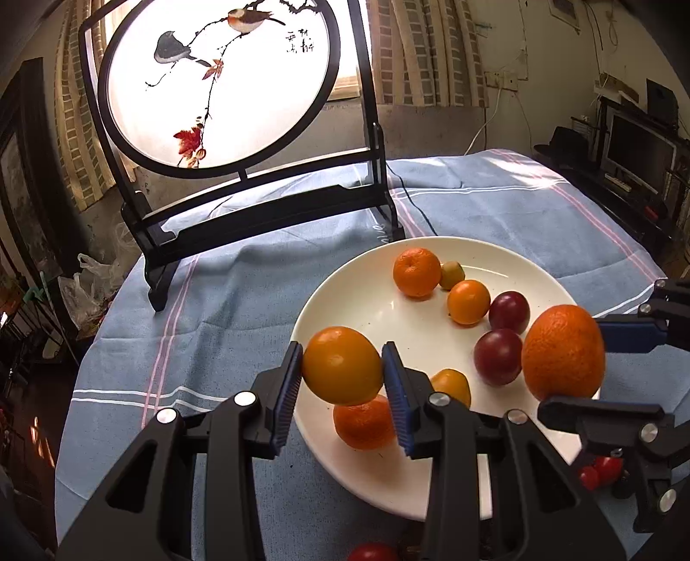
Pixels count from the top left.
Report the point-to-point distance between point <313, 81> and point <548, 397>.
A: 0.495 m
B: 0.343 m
B
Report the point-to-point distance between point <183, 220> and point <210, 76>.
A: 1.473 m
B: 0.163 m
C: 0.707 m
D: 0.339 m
D
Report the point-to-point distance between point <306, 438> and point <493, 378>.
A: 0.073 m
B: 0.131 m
B
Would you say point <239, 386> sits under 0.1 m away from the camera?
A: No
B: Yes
A
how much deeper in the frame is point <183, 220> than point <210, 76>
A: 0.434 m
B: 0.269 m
B
